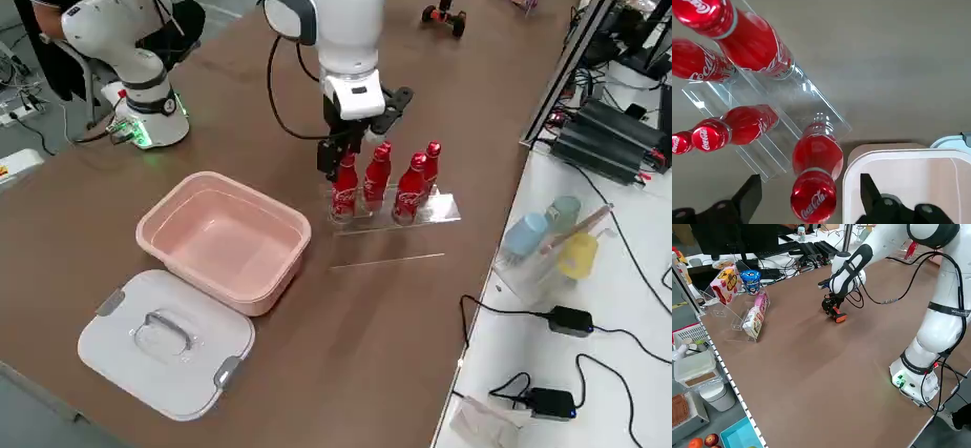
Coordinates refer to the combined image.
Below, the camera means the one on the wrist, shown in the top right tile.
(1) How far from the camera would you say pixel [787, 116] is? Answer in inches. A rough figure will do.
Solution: 17 inches, roughly.
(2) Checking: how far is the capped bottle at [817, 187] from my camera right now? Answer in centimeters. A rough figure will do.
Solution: Looks like 11 centimeters.
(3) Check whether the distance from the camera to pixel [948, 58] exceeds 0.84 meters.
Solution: No.
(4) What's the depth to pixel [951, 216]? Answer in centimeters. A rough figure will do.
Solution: Looks like 36 centimeters.
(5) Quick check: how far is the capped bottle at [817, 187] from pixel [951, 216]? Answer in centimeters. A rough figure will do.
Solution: Straight line: 40 centimeters.
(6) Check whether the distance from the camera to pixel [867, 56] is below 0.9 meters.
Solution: Yes.
